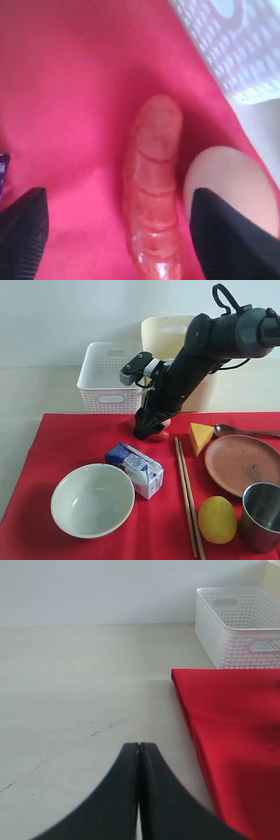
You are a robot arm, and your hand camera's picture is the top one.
The egg at (231, 186) lies roughly 0.049m from the fingertips.
Counting only the direction the gripper points, the sausage at (154, 186) is ahead of the jaw tips by 0.022m.
Compared with the jaws, the sausage at (154, 186) is off to the right.
